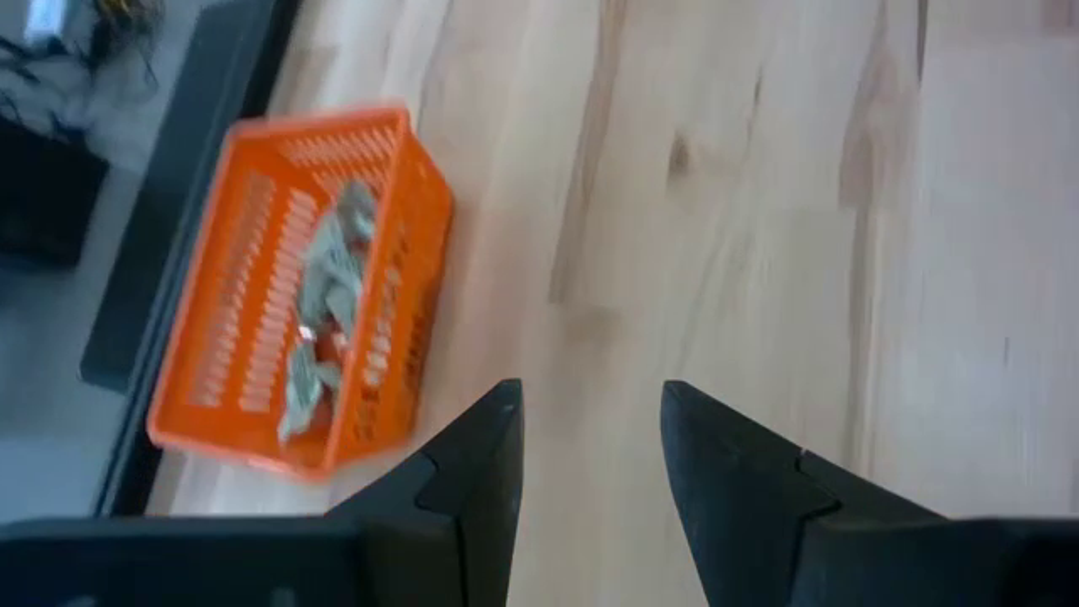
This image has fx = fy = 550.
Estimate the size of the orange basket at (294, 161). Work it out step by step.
Physical span ≈ 14.8 cm
Edge pixels: (269, 468), (353, 114)
Span in the image = √((353 − 269)² + (468 − 114)²) = 364 px
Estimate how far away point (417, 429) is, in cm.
24.8
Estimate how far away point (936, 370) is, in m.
0.172
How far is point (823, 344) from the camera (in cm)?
18.8
